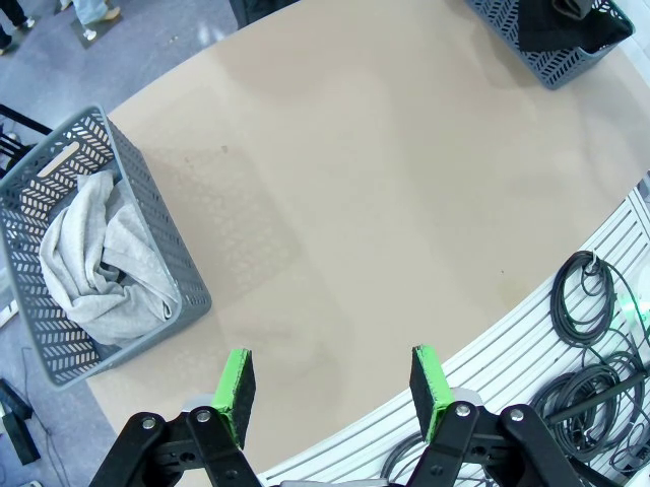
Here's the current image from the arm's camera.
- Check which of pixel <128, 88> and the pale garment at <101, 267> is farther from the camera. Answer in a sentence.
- Between pixel <128, 88> and the pale garment at <101, 267>, the greater distance from the camera belongs to pixel <128, 88>.
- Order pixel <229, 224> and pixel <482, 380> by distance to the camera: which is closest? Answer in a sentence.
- Pixel <229, 224> and pixel <482, 380> differ in depth, and the closer of them is pixel <229, 224>.
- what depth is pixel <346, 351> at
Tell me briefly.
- Pixel <346, 351> is at a depth of 17.9 in.
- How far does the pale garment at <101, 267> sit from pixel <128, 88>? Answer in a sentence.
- The distance from pixel <128, 88> to the pale garment at <101, 267> is 59.5 in.
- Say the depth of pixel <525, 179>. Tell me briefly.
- Pixel <525, 179> sits 18.9 in from the camera.
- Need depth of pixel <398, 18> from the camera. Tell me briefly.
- The range from the camera to pixel <398, 18> is 20.6 in.
